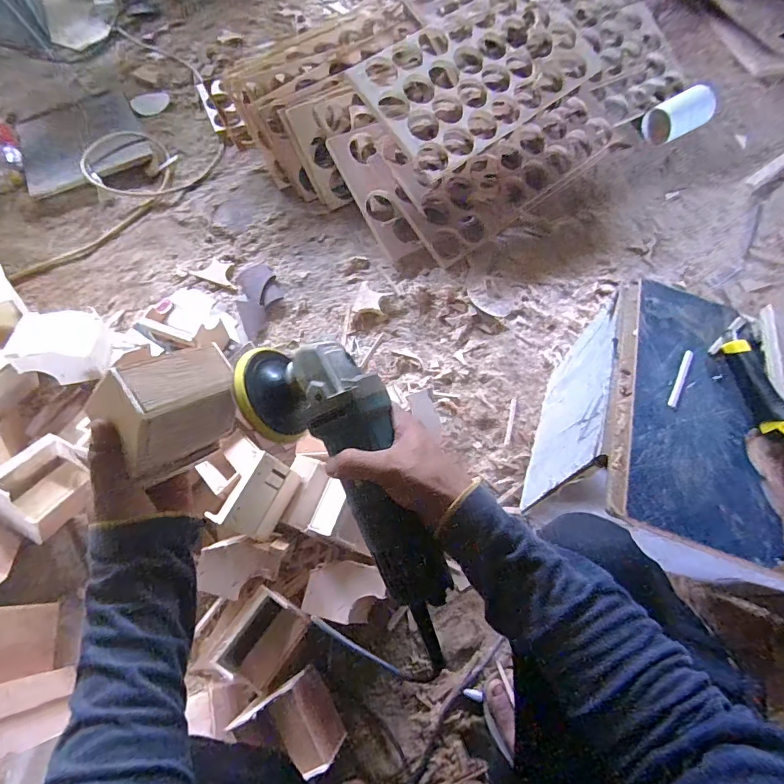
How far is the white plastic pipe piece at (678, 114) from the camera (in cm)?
109.3
